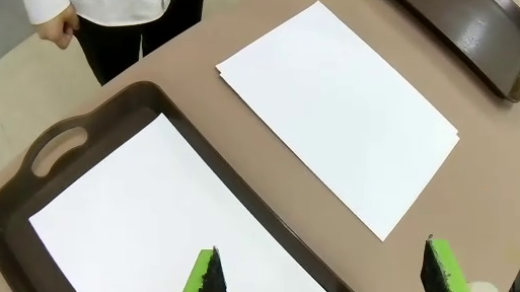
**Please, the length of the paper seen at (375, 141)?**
about 12.1 inches

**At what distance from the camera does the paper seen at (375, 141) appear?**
about 19.2 inches

